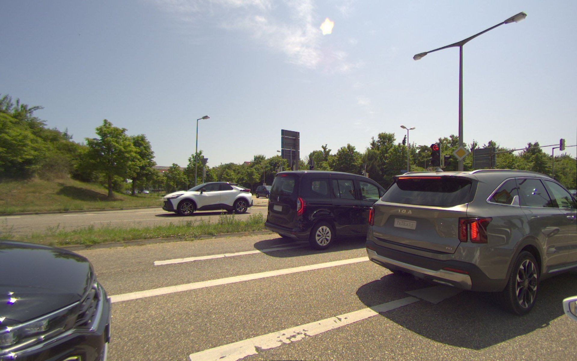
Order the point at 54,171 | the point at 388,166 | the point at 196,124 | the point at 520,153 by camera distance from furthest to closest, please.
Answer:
the point at 520,153 > the point at 388,166 > the point at 54,171 > the point at 196,124

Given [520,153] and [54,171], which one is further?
[520,153]

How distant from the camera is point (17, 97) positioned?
29660mm

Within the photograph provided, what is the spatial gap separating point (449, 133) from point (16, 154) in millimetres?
70679

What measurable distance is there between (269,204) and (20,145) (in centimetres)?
2345

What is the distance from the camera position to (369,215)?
445 centimetres

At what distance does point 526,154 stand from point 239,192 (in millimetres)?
83739

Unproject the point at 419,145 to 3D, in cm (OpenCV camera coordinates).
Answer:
(2703, -747, 6192)

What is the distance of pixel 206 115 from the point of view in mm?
26170

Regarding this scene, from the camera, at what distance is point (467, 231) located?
3.30m

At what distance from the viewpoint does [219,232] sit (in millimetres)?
8138

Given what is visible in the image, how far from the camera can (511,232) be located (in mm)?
3398

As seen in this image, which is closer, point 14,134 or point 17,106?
point 14,134

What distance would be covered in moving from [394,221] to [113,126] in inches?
1192

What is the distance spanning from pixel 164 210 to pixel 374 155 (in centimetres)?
5210

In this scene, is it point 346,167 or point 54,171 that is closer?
point 54,171

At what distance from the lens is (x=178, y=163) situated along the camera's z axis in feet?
171

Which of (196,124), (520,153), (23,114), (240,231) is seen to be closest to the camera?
(240,231)

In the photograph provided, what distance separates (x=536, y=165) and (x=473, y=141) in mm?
12491

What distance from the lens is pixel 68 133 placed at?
3838 cm

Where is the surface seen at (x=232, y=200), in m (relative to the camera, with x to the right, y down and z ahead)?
(-2.90, 0.86, 14.68)

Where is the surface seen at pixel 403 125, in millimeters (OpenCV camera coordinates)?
(11830, -5755, 31046)

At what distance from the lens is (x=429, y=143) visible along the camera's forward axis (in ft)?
48.5
